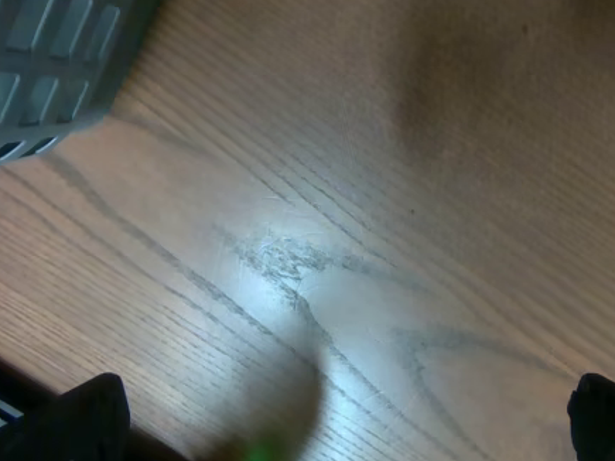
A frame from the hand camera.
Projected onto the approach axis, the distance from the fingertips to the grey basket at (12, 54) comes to 9.9 cm.
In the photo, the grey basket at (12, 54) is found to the left of the gripper.
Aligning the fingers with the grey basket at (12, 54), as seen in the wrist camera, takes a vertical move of 6.1 cm up.
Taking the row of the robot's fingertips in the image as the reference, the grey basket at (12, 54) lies above it.
